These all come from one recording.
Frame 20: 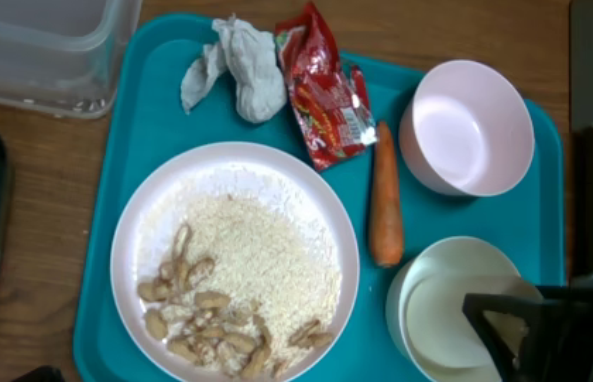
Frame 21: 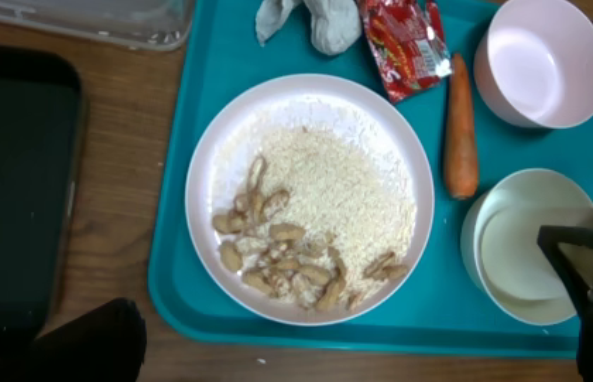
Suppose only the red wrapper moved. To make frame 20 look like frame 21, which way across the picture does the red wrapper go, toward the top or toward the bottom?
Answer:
Toward the top.
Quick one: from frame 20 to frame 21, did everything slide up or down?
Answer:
Up.
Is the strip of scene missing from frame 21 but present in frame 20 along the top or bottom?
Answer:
Top.
